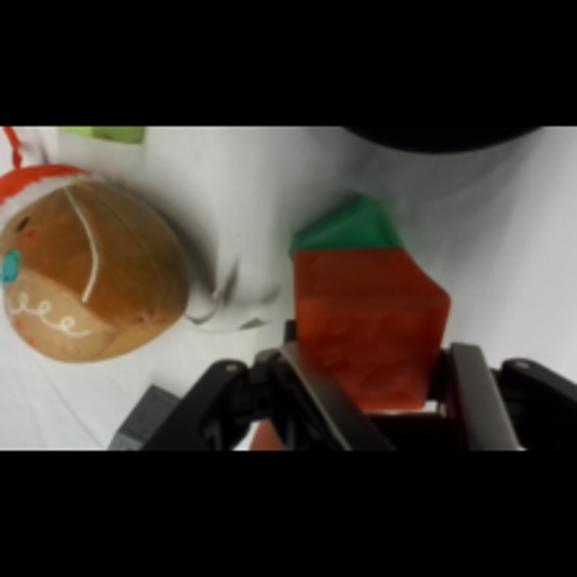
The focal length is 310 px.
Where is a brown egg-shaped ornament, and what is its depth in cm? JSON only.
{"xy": [88, 274], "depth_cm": 13.9}
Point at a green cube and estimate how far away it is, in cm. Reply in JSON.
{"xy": [349, 227], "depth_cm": 15.6}
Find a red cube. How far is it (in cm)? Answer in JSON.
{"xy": [372, 325], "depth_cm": 11.3}
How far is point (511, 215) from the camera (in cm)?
20.0
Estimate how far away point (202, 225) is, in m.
0.211
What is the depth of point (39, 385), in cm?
26.2
